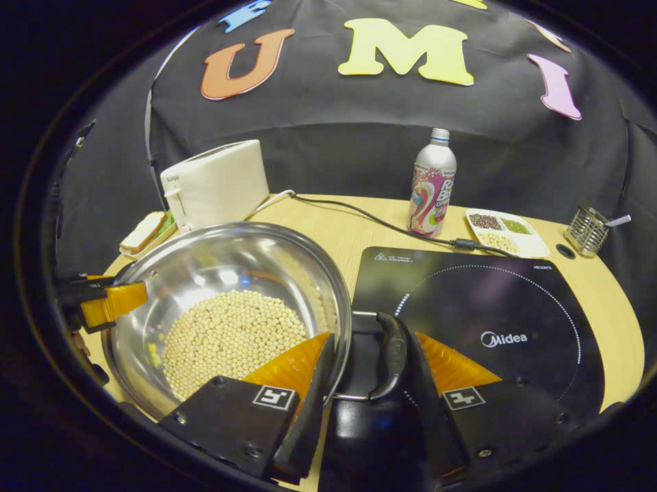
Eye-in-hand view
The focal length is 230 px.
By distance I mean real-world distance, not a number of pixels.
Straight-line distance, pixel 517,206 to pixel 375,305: 63.2 cm.
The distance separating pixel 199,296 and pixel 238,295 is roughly 5.8 cm.
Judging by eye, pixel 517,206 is 47.3 cm from the camera.
